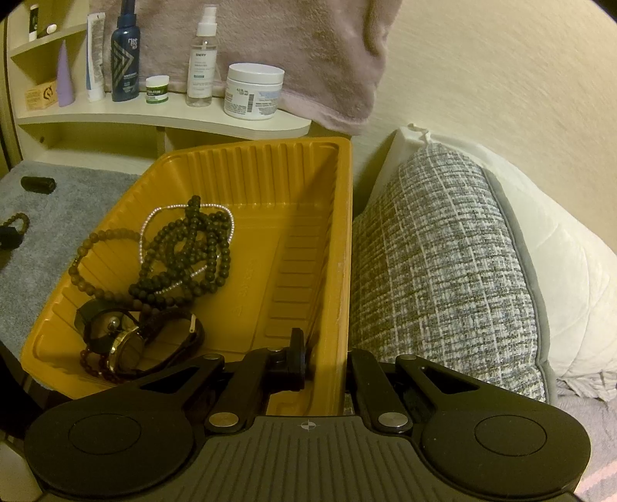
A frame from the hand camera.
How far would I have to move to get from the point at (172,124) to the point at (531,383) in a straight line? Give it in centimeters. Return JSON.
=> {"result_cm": 39.0}
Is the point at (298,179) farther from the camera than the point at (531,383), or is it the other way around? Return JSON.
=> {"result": "point at (298,179)"}
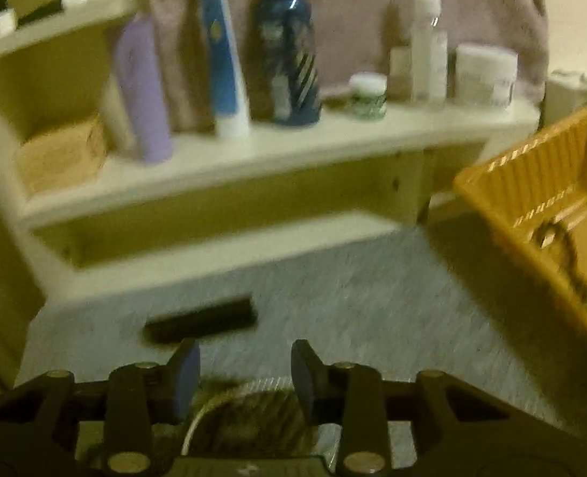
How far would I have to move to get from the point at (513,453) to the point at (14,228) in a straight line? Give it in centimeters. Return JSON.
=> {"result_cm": 31.1}
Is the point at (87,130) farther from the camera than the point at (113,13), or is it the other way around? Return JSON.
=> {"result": "point at (87,130)"}
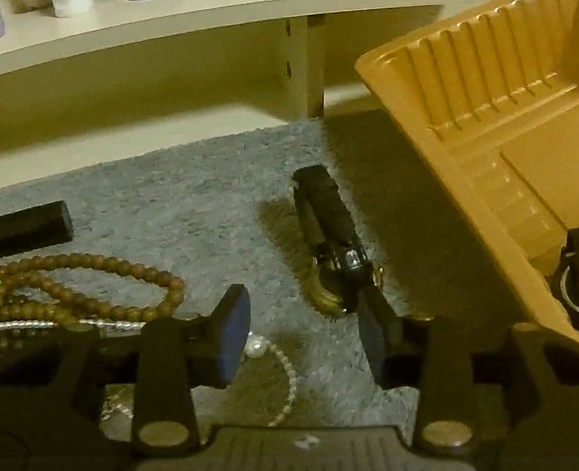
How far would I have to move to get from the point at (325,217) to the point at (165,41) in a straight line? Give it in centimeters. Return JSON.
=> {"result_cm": 22.2}
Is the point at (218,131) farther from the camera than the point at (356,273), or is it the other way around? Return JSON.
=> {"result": "point at (218,131)"}
